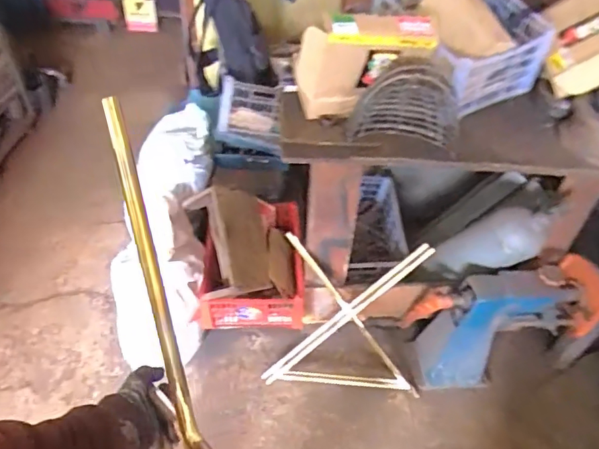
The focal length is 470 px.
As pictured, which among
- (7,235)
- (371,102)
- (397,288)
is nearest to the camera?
(371,102)

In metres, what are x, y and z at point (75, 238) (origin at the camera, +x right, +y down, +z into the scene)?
(-0.848, 0.054, 1.726)

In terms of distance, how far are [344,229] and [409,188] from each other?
0.628 metres

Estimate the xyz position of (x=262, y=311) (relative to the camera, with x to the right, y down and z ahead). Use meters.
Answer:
(-0.109, 0.253, 1.353)

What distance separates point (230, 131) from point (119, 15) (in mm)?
1303

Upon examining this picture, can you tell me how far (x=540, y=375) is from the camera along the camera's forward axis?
151.8 cm

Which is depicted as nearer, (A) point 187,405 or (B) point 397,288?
(A) point 187,405

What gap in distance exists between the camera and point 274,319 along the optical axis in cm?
137.7

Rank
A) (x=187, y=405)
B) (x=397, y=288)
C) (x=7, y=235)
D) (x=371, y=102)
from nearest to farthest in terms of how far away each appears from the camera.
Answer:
(x=187, y=405) < (x=371, y=102) < (x=397, y=288) < (x=7, y=235)

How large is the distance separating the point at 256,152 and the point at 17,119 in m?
0.981

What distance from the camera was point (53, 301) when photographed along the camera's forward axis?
4.866ft

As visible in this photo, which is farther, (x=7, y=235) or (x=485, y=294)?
(x=7, y=235)

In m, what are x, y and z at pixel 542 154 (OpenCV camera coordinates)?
(0.573, -0.167, 1.135)

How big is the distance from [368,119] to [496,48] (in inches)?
12.20

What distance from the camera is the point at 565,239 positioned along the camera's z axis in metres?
1.292

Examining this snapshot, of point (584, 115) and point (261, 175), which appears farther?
point (261, 175)

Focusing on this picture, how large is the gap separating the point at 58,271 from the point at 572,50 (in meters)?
1.670

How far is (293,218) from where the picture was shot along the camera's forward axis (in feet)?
5.034

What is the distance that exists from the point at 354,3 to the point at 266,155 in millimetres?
647

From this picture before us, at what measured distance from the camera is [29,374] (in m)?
1.354

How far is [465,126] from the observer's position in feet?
4.020

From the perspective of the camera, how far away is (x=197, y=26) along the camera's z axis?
146.8 cm

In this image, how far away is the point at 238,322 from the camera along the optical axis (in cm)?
139.0
